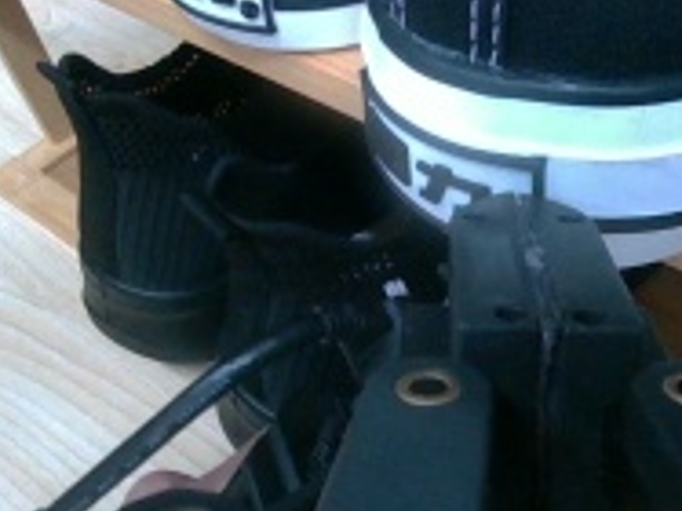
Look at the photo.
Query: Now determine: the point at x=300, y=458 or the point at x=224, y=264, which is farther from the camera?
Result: point at x=224, y=264
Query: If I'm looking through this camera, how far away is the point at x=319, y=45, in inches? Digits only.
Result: 6.2
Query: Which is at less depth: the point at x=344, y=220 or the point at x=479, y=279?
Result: point at x=479, y=279
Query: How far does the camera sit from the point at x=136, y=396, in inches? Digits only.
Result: 13.5
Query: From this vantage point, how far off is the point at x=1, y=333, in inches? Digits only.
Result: 14.7
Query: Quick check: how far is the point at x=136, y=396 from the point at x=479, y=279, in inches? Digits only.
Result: 11.0
